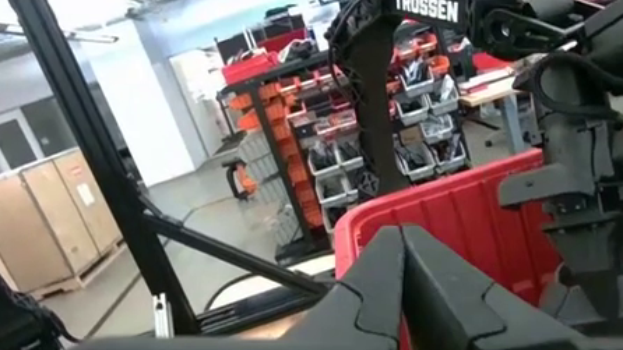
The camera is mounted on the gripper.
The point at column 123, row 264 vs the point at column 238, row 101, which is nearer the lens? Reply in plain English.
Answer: The point at column 238, row 101 is nearer.
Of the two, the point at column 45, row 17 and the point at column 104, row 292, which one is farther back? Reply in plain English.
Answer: It would be the point at column 104, row 292.
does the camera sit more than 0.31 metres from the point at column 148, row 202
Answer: Yes
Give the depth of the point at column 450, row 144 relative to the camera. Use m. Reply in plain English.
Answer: Around 2.26 metres.
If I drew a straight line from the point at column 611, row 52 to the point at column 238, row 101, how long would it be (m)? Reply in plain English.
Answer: My estimate is 2.50 metres.
